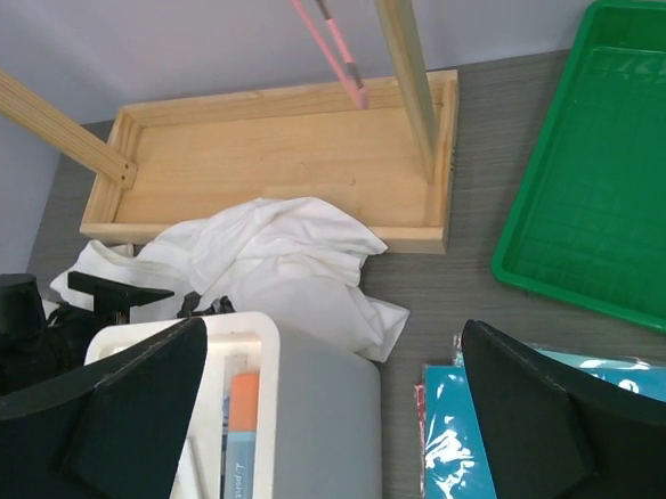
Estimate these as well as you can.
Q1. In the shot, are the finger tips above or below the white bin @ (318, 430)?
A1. above

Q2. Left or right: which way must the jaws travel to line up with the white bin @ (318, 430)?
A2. left

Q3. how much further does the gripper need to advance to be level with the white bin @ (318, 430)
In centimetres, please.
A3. 4.3

